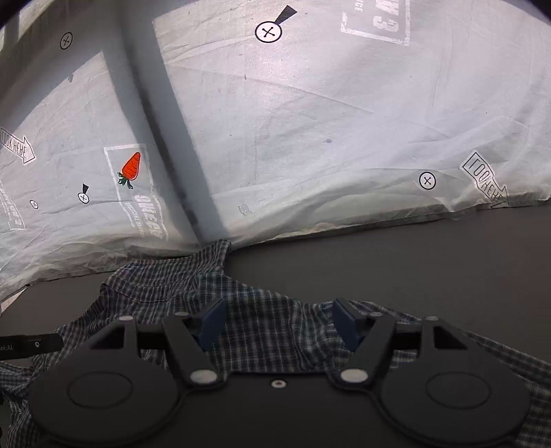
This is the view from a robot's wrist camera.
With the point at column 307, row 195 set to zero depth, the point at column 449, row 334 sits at -295 millimeters.
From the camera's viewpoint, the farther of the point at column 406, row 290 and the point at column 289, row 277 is the point at column 289, row 277.
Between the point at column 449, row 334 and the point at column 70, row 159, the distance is 499 millimeters.
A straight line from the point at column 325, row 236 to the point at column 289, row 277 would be 93 millimeters long.
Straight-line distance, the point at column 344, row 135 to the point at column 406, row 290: 209 millimeters.
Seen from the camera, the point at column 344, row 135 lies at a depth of 308 millimeters.
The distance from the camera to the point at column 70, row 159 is 306 millimeters.
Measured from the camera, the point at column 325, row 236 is 395 millimeters away.
